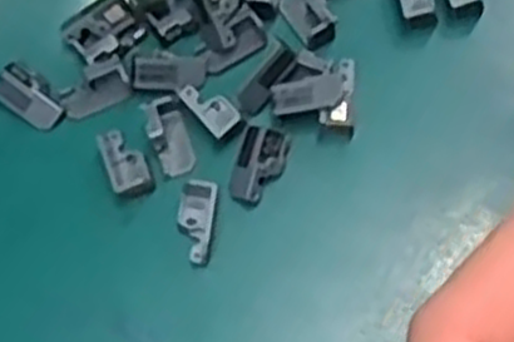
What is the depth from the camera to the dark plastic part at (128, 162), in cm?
27.3
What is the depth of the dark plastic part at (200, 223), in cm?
26.5
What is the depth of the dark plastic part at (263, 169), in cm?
27.0
